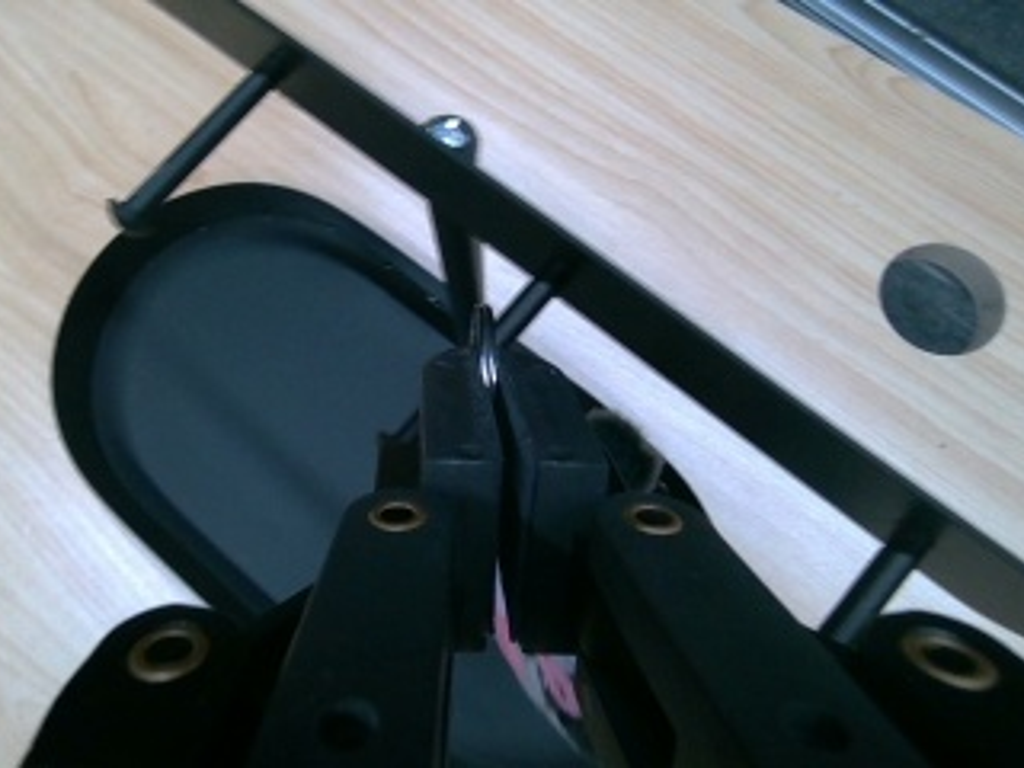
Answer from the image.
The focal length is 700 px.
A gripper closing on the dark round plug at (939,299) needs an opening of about five centimetres.
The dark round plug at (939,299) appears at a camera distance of twenty-nine centimetres.
